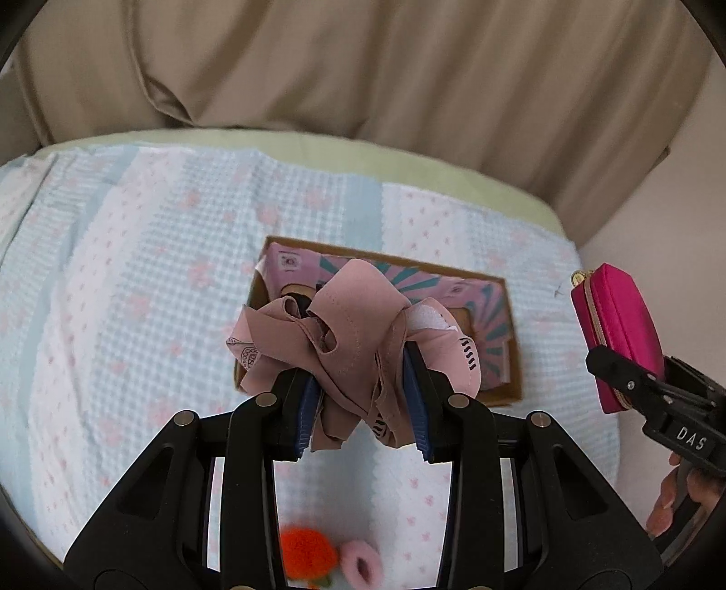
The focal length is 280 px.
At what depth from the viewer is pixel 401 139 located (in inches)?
23.61

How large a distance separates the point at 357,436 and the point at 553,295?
52.3 centimetres

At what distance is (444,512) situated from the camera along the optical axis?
0.916 feet

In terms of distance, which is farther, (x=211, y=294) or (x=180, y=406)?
(x=211, y=294)

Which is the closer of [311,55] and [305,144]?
[311,55]

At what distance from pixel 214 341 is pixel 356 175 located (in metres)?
0.424

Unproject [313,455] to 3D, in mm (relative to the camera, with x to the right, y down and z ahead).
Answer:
(-62, 216, 294)

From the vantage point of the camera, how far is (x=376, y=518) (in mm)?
264

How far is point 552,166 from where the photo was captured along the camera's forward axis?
0.615 metres

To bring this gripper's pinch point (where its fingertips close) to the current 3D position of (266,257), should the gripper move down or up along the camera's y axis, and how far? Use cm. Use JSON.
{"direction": "up", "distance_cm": 6.3}

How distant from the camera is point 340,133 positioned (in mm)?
584

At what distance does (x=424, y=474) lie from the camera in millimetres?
307

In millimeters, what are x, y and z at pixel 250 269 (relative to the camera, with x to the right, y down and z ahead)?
(-170, -18, 397)

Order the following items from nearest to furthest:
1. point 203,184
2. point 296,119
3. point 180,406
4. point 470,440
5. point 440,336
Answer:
1. point 470,440
2. point 440,336
3. point 180,406
4. point 203,184
5. point 296,119

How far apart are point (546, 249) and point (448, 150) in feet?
1.182

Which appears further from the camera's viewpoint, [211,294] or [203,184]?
[203,184]

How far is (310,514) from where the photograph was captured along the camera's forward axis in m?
0.250

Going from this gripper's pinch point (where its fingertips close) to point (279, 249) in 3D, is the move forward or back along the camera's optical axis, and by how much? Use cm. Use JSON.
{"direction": "forward", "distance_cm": 18.8}

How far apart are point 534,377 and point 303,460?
1.341 feet

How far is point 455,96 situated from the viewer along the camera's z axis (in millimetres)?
517

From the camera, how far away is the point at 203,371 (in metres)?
0.307

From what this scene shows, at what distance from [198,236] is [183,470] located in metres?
0.432

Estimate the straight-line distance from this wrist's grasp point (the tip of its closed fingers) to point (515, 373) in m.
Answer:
0.260

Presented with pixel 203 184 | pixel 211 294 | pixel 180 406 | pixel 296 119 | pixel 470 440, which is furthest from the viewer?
pixel 296 119

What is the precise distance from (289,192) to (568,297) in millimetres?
675

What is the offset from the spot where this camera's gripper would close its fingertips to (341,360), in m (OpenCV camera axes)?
(-0.008, -0.003, -0.022)

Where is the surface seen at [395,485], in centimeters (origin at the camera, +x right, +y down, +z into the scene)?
(4.2, 26.7, 29.4)
